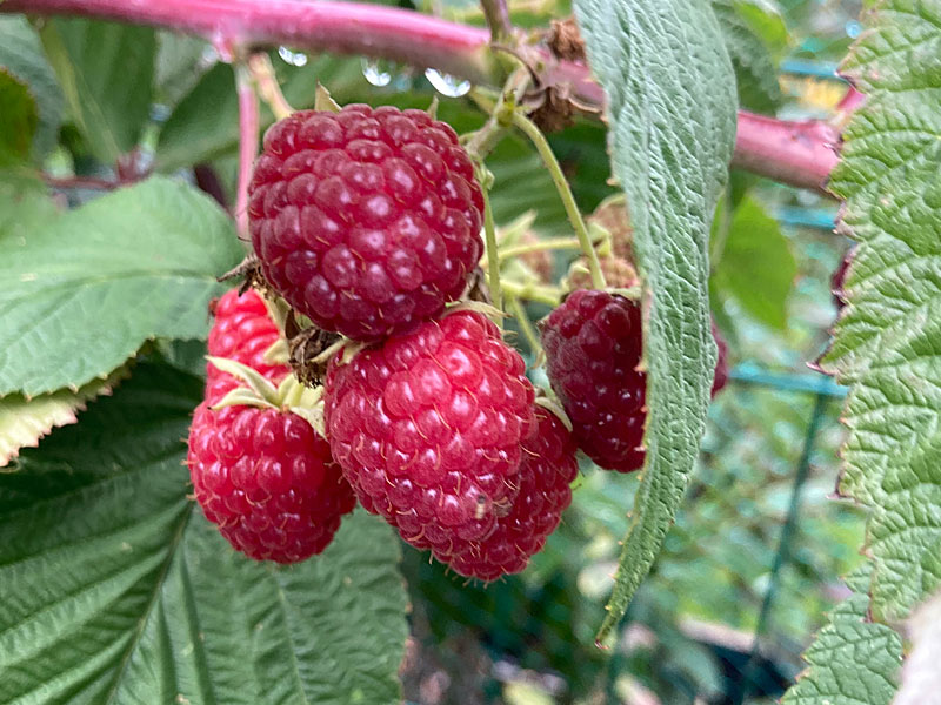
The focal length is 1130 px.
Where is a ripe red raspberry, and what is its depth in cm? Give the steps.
Pixel: (433, 428)
Edge pixels: (428, 548), (438, 320)
Size in pixels = √((438 − 428)² + (548 − 320)²) = 228 px
True size ≈ 2.1 cm
Depth = focal length × true size ÷ size in pixels = 1130 × 2.1 ÷ 228 = 10.4 cm
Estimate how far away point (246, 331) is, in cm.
12.0
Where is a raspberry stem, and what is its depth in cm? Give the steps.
Pixel: (562, 193)
Edge pixels: (515, 111), (605, 287)
Size in pixels = √((605 − 515)² + (287 − 111)²) = 198 px
True size ≈ 1.9 cm
Depth = focal length × true size ÷ size in pixels = 1130 × 1.9 ÷ 198 = 10.8 cm
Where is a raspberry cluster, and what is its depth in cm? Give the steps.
Pixel: (409, 369)
Edge pixels: (273, 129), (518, 571)
Size in pixels = √((518 − 273)² + (571 − 129)²) = 505 px
True size ≈ 4.6 cm
Depth = focal length × true size ÷ size in pixels = 1130 × 4.6 ÷ 505 = 10.3 cm
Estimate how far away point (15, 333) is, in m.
0.130
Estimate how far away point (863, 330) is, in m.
0.102
